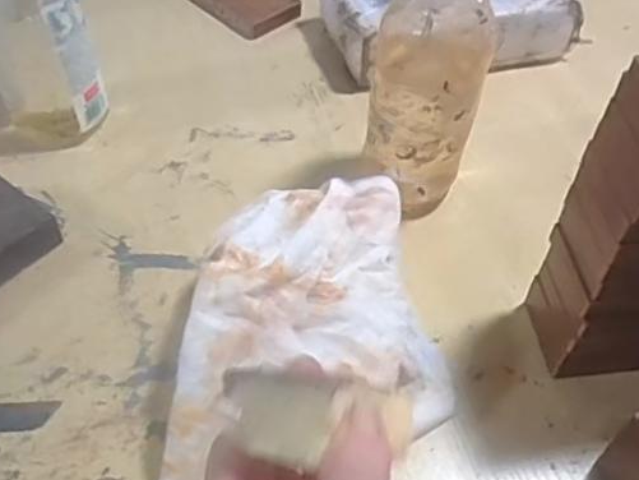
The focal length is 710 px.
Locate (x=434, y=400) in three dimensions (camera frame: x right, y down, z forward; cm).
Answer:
(6.8, 9.5, 41.5)

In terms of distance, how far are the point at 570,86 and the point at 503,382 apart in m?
0.321

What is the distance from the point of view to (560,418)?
0.420m

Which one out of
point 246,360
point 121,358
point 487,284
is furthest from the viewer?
point 487,284

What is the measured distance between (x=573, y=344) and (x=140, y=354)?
25.9 centimetres

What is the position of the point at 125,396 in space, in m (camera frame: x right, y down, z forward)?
(-0.112, 0.091, 0.418)

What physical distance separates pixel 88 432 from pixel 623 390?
320 mm

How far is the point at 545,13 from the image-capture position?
1.992ft

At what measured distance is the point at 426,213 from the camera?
518mm

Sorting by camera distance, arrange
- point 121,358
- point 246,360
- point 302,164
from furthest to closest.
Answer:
point 302,164, point 121,358, point 246,360

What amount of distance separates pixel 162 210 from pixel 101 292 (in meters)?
0.079

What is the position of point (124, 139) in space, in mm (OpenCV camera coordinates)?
(-148, -76, 557)

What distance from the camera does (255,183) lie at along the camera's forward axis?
537mm

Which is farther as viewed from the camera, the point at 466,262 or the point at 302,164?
the point at 302,164

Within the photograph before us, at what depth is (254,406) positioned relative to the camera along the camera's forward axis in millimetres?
246

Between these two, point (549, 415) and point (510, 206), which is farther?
point (510, 206)

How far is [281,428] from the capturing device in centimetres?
24.0

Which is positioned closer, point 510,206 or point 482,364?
point 482,364

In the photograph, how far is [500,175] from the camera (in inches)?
21.60

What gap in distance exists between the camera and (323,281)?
408mm

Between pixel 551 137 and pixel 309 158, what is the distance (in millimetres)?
205

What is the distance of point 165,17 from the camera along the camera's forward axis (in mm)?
666

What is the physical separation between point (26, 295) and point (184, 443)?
0.538 feet
